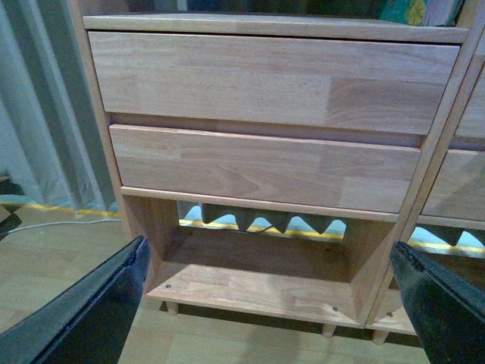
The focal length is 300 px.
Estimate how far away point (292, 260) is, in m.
0.914
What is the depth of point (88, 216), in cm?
125.7
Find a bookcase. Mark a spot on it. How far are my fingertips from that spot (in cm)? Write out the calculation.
Where the fingertips would meet: pixel (268, 250), depth: about 10.2 cm
Bookcase: pixel (323, 117), depth: about 47.8 cm
Ahead = object depth - fingertip depth = 47.8 - 10.2 = 37.6 cm
Right of the fingertips: about 12.0 cm
Down from the fingertips: about -13.1 cm
Distance = sqrt(ahead^2 + right^2 + down^2) = sqrt(37.6^2 + 12.0^2 + (-13.1)^2) = 41.6 cm
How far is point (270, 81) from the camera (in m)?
0.460
